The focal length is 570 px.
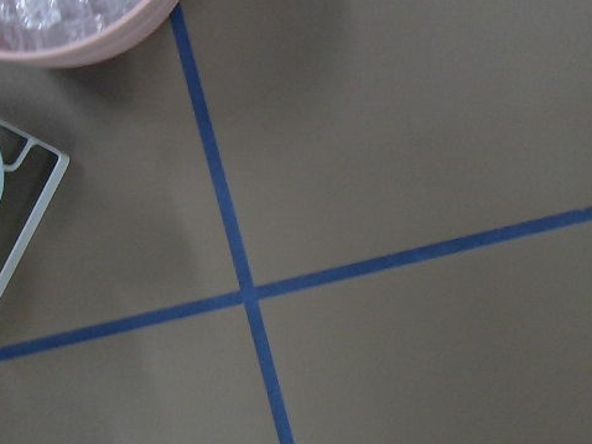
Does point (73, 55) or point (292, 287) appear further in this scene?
point (292, 287)

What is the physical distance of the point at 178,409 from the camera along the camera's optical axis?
1.327ft

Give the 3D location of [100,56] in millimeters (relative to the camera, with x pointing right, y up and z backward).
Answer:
(-117, 100, -350)

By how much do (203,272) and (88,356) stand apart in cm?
10.3

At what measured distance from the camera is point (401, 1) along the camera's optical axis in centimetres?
41.4

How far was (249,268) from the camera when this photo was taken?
408 mm

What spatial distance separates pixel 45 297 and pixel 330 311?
8.11 inches

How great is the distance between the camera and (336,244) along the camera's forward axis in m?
0.41

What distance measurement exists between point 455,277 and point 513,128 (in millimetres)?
112

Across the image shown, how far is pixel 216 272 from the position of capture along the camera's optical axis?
0.41 m

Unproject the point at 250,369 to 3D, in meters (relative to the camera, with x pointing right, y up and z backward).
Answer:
(-0.032, -0.105, -0.404)

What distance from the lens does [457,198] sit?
1.329 feet

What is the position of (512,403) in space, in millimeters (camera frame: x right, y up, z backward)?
(151, -127, -395)

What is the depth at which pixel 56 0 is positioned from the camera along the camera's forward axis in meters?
0.38

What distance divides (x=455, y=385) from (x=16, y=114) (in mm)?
370

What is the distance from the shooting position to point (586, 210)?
1.315ft

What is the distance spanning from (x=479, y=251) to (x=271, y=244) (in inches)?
5.75

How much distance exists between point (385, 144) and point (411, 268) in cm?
9.0

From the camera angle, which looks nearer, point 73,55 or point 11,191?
point 73,55

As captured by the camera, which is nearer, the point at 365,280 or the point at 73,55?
the point at 73,55

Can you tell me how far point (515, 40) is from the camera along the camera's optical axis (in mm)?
408
